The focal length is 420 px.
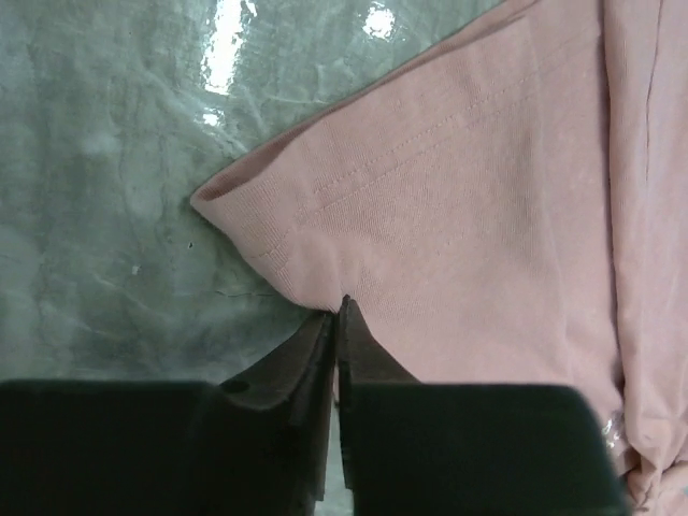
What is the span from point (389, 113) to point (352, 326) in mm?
70

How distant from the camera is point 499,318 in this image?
19.5 centimetres

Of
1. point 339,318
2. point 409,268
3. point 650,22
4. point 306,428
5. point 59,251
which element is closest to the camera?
point 306,428

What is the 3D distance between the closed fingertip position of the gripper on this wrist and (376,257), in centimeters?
2.3

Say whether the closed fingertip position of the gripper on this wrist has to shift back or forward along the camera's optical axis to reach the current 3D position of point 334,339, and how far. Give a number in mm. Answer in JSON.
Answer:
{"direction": "back", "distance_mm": 21}

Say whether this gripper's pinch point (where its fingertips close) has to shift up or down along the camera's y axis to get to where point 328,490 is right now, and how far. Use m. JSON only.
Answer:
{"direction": "down", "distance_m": 0.084}

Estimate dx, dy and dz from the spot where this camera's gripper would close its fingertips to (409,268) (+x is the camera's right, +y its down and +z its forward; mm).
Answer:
(27, -14, 12)

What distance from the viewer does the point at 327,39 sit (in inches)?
4.77

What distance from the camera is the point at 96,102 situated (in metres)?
0.100

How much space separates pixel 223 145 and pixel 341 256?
2.06 inches

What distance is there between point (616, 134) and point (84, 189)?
0.710 ft

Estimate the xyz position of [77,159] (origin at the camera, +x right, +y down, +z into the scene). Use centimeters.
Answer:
(-6.7, -2.4, 10.2)

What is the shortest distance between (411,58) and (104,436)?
0.135 metres

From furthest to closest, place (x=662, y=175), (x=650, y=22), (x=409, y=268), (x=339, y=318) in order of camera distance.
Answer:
(x=662, y=175), (x=650, y=22), (x=409, y=268), (x=339, y=318)

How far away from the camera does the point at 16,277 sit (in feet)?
0.340

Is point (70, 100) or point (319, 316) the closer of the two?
point (70, 100)

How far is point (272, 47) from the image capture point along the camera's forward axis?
0.115 meters

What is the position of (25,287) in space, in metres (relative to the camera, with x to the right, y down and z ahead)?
(-0.082, 0.008, 0.105)

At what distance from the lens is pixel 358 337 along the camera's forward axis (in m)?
0.105

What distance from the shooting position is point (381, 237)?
5.92 inches

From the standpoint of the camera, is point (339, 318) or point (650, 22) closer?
point (339, 318)

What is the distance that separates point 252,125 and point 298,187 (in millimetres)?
22

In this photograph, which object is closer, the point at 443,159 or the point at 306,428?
the point at 306,428

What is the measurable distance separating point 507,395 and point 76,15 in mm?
115

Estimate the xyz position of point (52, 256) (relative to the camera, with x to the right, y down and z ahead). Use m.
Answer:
(-0.076, 0.000, 0.106)

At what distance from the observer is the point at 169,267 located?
4.74 inches

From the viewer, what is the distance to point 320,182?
0.436ft
